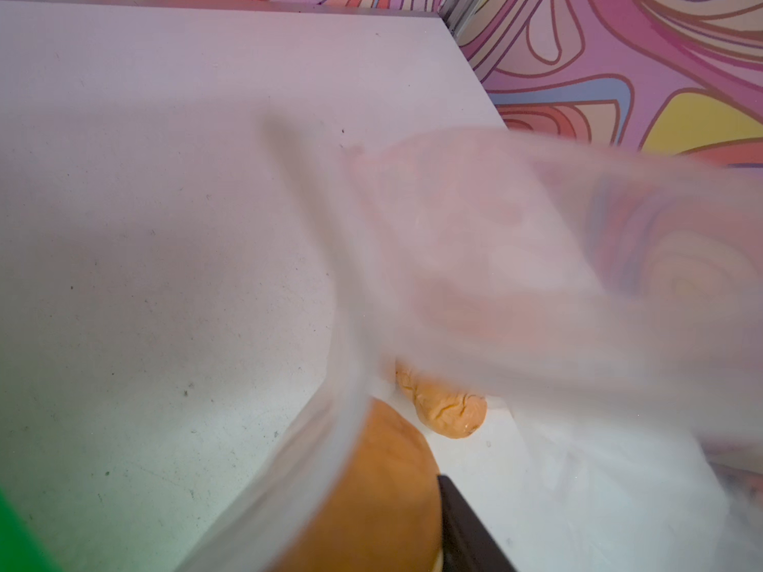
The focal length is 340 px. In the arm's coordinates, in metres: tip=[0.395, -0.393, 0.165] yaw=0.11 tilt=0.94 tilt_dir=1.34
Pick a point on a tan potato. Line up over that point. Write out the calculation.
Tan potato: at (360, 562)
Where the gripper would land: (348, 500)
Error right in the image ≈ -0.010 m, after correcting for the viewing angle (in raw pixels, the point is right of the landing spot)
Error up in the image ≈ -0.007 m
Image right, in the arm's axes = (cos(yaw), sin(yaw)) = (cos(0.11), sin(0.11)) = (0.994, 0.110)
Image up, in the arm's axes = (-sin(yaw), cos(yaw)) = (-0.110, 0.994)
Move = error right × image right + error up × image up = -0.010 × (0.994, 0.110) + (-0.007) × (-0.110, 0.994) = (-0.009, -0.008) m
Target = tip + move = (0.395, -0.393) + (-0.009, -0.008) = (0.386, -0.401) m
Length of the move = √((-0.009)² + (-0.008)²) = 0.012 m
Already lined up (within 0.02 m)? 0.012 < 0.02, so yes
